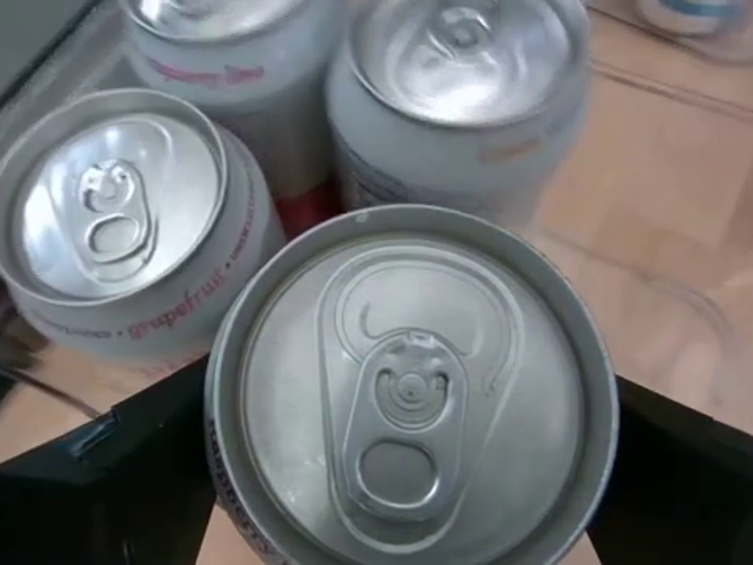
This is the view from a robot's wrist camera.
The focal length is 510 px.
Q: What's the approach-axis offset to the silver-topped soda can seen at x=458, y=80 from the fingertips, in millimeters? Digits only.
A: 24
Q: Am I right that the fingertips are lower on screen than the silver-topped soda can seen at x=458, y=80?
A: yes
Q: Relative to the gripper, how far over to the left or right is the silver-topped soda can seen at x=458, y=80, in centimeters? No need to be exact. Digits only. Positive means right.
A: 2
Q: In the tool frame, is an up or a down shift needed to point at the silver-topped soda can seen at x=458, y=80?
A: up
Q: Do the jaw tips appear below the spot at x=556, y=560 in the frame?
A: no
